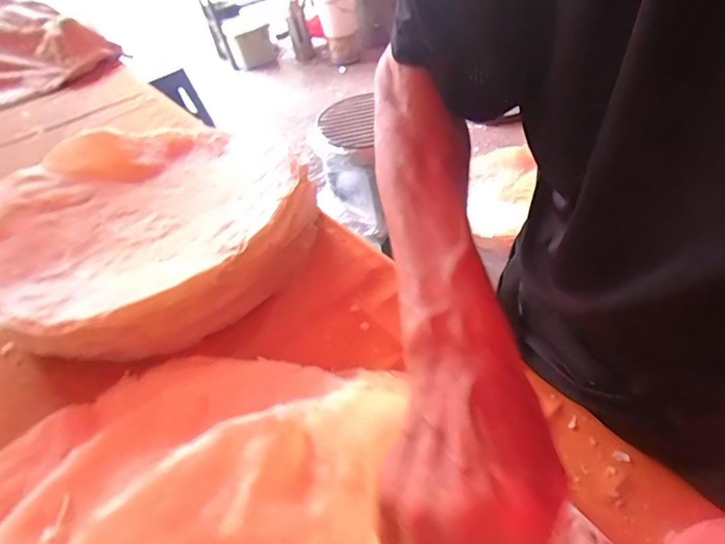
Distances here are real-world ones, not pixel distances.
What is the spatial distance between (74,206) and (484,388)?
57.8cm

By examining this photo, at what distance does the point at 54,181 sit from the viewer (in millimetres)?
632

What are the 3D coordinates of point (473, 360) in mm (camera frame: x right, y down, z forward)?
(55, 44, 227)

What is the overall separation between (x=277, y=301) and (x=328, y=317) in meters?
0.062

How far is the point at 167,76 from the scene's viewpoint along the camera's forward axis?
2319 mm

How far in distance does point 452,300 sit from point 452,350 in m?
0.027

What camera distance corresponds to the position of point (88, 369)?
20.32 inches

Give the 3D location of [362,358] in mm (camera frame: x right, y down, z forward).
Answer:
(1, 86, 467)

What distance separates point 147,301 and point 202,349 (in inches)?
3.07

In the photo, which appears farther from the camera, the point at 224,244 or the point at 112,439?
the point at 224,244

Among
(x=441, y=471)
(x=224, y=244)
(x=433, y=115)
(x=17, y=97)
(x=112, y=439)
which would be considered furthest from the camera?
(x=17, y=97)

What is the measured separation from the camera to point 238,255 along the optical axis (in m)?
0.480

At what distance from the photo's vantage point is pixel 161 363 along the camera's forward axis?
51.4 centimetres

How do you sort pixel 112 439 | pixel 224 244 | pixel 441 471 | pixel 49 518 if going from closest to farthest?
pixel 441 471
pixel 49 518
pixel 112 439
pixel 224 244

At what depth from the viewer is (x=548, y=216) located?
33.6cm

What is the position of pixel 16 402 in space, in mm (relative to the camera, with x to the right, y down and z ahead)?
(-349, 132, 504)

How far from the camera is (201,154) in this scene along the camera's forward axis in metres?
0.679

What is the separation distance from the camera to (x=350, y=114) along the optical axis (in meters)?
1.587

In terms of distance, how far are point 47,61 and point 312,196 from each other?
42.31 inches

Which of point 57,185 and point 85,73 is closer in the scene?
point 57,185

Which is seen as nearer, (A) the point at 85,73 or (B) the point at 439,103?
(B) the point at 439,103

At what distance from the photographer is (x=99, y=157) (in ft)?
2.179

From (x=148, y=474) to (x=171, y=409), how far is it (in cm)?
7.8
